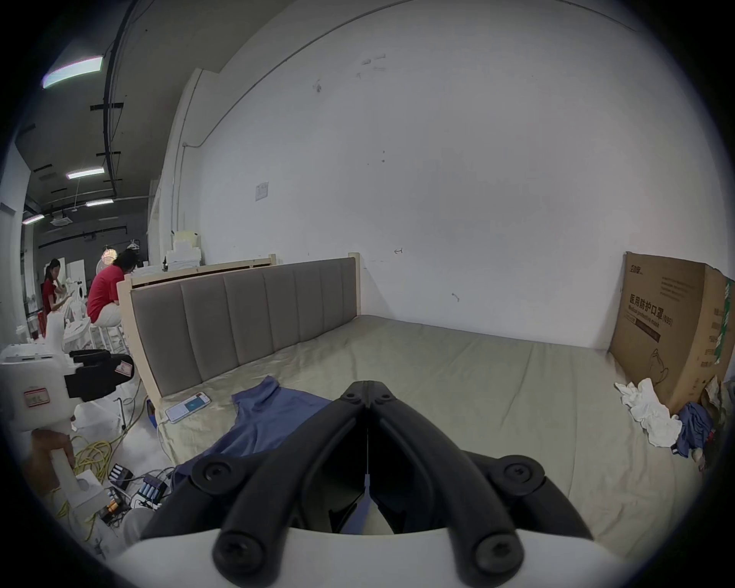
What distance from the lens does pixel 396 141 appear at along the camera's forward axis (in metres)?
1.063

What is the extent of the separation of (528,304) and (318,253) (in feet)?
4.451

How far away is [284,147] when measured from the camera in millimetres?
1527

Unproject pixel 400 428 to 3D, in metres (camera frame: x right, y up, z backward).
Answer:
(0.012, -0.049, -0.069)

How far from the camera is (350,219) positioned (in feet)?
4.386

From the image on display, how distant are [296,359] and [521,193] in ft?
4.086

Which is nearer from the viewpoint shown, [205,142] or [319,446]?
[319,446]

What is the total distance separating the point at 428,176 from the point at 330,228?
0.727 metres

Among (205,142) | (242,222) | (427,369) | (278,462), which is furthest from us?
(205,142)

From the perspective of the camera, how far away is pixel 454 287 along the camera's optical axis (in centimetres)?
108.0

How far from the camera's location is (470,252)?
39.40 inches

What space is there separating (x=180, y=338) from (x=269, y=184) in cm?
167.4

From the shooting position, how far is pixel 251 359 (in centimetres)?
75.9

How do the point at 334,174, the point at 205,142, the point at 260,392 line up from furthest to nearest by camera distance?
the point at 205,142 → the point at 334,174 → the point at 260,392

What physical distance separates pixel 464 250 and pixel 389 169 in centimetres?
63.6

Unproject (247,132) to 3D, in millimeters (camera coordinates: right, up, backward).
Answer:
(-1377, 1867, -1802)

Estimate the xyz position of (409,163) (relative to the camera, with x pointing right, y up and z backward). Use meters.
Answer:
(0.233, 0.734, -1.061)

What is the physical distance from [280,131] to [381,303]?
5.840 feet

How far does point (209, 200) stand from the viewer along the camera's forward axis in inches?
99.96

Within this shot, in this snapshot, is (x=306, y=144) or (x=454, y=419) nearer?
(x=454, y=419)

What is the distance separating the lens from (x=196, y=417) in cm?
41.6

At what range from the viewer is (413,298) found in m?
1.217

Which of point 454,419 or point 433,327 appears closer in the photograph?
point 454,419
